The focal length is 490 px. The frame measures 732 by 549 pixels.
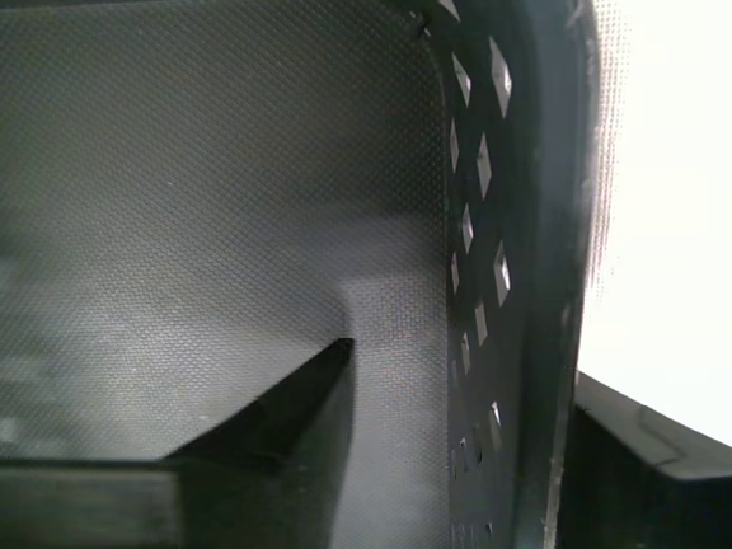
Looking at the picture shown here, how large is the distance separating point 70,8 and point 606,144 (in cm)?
10.7

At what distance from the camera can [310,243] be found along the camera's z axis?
108 mm

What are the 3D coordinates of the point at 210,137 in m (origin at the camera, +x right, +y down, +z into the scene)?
(-0.031, -0.028, 0.100)

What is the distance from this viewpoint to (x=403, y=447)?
0.417ft

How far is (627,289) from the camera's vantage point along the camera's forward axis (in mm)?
110

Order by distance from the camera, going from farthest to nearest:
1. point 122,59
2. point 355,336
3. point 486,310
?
point 355,336 > point 122,59 > point 486,310

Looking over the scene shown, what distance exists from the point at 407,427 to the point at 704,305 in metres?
0.08

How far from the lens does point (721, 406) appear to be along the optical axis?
0.12 m

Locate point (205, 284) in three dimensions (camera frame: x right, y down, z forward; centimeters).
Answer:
(-3.6, 0.2, 11.2)

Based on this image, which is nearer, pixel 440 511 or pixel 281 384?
pixel 281 384

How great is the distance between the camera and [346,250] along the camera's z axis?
0.11 metres

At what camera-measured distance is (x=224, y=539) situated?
0.04 metres

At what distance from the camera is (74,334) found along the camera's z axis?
0.389 feet

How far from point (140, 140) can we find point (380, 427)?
0.281 feet

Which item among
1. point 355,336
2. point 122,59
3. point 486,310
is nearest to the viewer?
point 486,310

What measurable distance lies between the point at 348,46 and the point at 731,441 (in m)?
0.14

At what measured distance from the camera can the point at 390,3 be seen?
8.7 cm

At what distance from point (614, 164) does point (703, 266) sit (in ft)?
0.11

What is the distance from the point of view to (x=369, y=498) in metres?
0.13

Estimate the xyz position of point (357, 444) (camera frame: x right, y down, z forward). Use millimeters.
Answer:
(-2, 44, 127)

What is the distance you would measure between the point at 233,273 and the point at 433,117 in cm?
5.5

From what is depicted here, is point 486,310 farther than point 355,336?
No

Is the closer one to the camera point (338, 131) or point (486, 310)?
point (486, 310)
